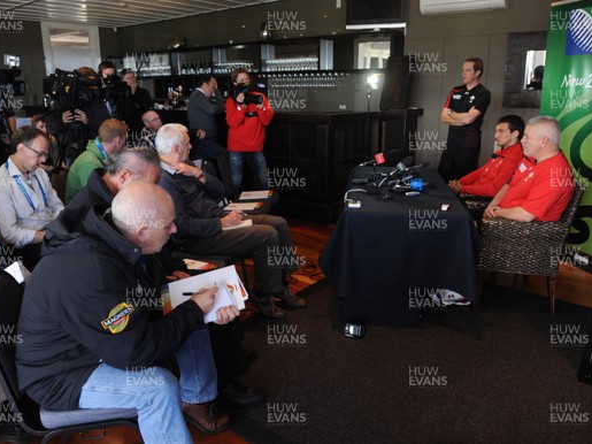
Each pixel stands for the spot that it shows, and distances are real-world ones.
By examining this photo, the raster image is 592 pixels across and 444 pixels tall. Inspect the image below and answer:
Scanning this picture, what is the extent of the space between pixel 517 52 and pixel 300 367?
15.4 ft

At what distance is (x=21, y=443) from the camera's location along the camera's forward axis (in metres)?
2.06

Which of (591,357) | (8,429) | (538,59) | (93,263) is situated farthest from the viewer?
(538,59)

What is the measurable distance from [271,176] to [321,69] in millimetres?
3172

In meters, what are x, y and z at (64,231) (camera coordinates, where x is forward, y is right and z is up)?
(1.57, -0.74, -0.03)

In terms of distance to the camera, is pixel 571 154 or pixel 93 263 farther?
pixel 571 154

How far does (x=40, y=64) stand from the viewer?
10564 millimetres

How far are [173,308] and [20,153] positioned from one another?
4.98 ft

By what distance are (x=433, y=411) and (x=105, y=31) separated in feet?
38.6

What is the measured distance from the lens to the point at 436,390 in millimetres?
2393

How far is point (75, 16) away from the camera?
9.89 m

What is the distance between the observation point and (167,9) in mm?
9185

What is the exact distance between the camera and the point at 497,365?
260 cm

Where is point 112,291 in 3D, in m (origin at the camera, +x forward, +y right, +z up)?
(1.46, -0.55, -0.21)

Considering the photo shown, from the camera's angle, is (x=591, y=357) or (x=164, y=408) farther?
(x=591, y=357)

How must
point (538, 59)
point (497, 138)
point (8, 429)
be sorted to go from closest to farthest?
point (8, 429) < point (497, 138) < point (538, 59)

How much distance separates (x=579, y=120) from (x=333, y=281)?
2.59 m

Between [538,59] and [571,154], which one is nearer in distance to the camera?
[571,154]

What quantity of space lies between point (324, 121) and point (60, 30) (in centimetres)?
866

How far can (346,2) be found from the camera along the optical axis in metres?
7.24

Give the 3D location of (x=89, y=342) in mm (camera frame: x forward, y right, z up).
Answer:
(1445, -612, -355)

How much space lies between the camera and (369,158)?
5.69 m

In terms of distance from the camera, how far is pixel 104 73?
524 cm
